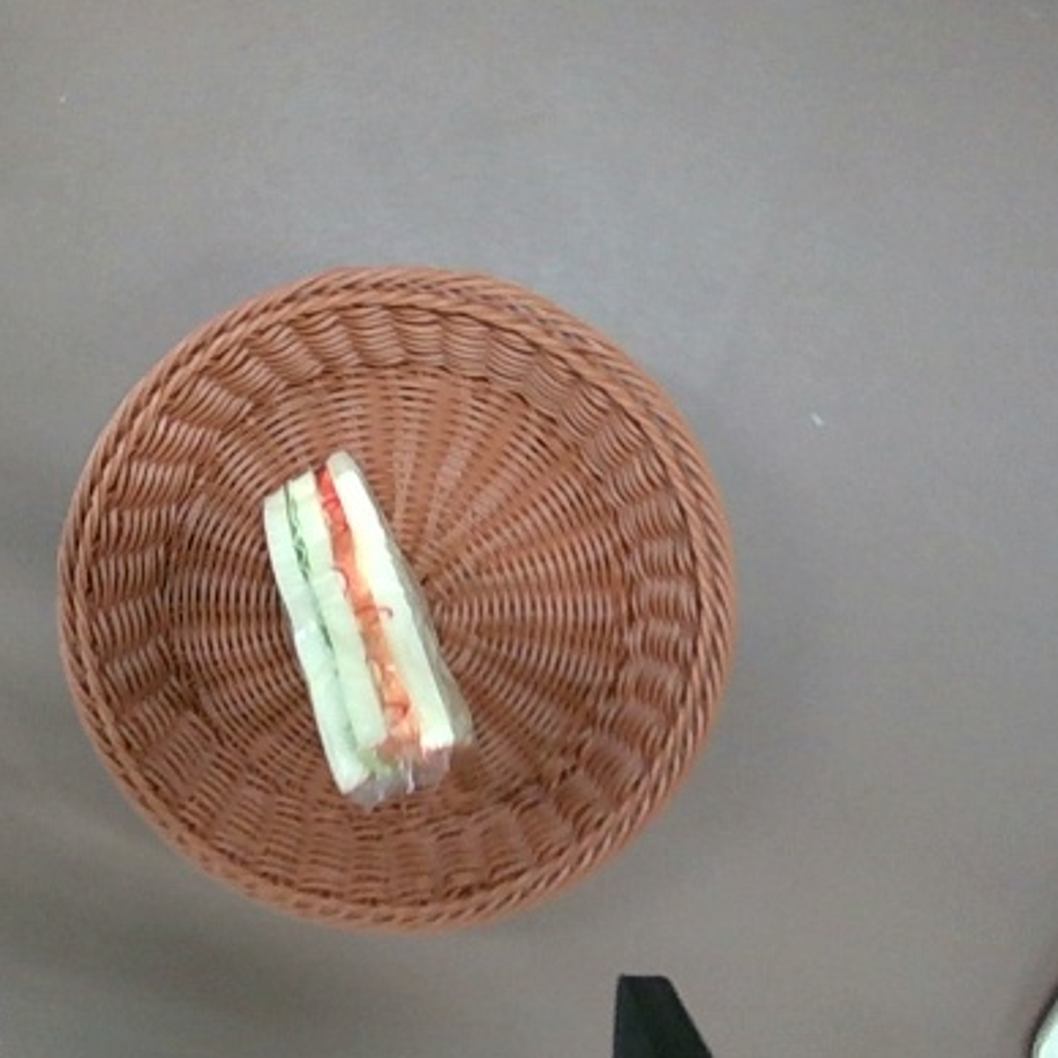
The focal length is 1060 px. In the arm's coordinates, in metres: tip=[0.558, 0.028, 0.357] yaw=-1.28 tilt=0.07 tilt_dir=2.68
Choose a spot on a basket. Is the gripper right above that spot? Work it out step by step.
Basket: at (603, 475)
Spot straight below the gripper: (386, 646)
Gap right in the image ~ 0.095 m
Gap up in the image ~ 0.060 m
Image right, in the arm's axes = (cos(yaw), sin(yaw)) = (cos(-1.28), sin(-1.28)) = (0.287, -0.958)
Image up, in the arm's axes = (-sin(yaw), cos(yaw)) = (0.958, 0.287)
Move = gap right * image right + gap up * image up = 0.095 * (0.287, -0.958) + 0.060 * (0.958, 0.287) = (0.085, -0.074) m
New position = tip + move = (0.558, 0.028) + (0.085, -0.074) = (0.643, -0.046) m
Distance to move = sqrt(0.085**2 + (-0.074)**2) = 0.113 m
Lined up (within 0.02 m)? 0.113 >= 0.02, so no
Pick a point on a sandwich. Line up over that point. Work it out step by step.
Sandwich: at (364, 636)
Spot straight below the gripper: (386, 646)
Gap right in the image ~ -0.009 m
Gap up in the image ~ 0.003 m
Image right, in the arm's axes = (cos(yaw), sin(yaw)) = (cos(-1.28), sin(-1.28)) = (0.287, -0.958)
Image up, in the arm's axes = (-sin(yaw), cos(yaw)) = (0.958, 0.287)
Move = gap right * image right + gap up * image up = -0.009 * (0.287, -0.958) + 0.003 * (0.958, 0.287) = (0.000, 0.009) m
New position = tip + move = (0.558, 0.028) + (0.000, 0.009) = (0.558, 0.037) m
Distance to move = sqrt(0.000**2 + 0.009**2) = 0.009 m
Lined up before the move (within 0.02 m)? 0.009 < 0.02, so yes
